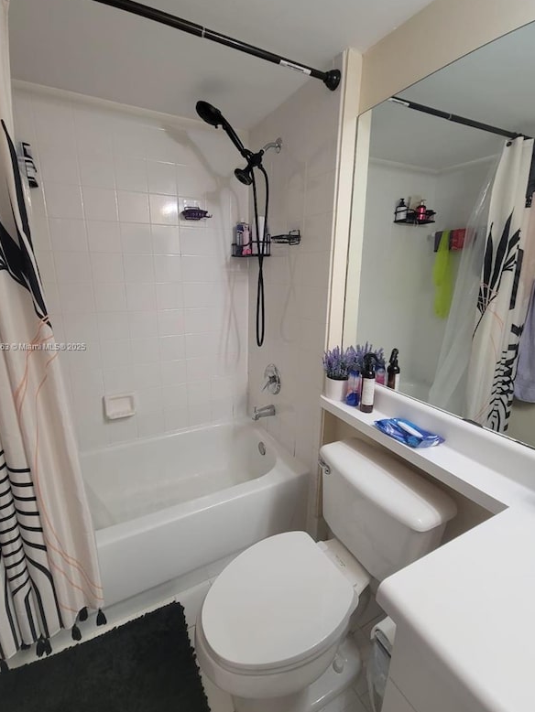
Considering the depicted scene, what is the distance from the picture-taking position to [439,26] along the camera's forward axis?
886mm

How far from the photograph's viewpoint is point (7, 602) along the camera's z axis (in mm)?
1011

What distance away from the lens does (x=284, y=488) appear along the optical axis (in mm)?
1483

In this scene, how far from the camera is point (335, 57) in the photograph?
1.12 metres

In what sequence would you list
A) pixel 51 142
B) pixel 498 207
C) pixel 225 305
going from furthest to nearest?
1. pixel 225 305
2. pixel 51 142
3. pixel 498 207

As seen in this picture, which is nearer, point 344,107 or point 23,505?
point 23,505

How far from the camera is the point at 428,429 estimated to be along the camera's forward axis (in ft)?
3.50

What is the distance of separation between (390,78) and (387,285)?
31.2 inches

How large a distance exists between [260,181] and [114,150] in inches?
28.9

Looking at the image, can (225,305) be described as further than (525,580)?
Yes

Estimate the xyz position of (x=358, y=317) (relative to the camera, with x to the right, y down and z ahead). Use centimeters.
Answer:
(40, -18, 141)

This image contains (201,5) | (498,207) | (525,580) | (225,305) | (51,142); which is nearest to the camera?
(525,580)

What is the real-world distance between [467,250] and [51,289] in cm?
185

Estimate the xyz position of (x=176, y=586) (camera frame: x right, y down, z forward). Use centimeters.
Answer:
(-41, 102, 142)

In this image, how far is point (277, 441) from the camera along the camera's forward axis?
5.93 ft

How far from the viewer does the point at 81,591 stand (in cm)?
111

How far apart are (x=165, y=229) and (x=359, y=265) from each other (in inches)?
40.8

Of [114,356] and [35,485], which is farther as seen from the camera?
[114,356]

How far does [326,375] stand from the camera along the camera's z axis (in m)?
1.33

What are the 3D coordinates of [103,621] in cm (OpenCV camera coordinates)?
(-62, 100, 120)

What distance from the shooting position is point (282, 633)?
2.84 ft

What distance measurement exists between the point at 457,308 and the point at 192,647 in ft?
5.48

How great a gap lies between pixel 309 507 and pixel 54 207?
74.8 inches
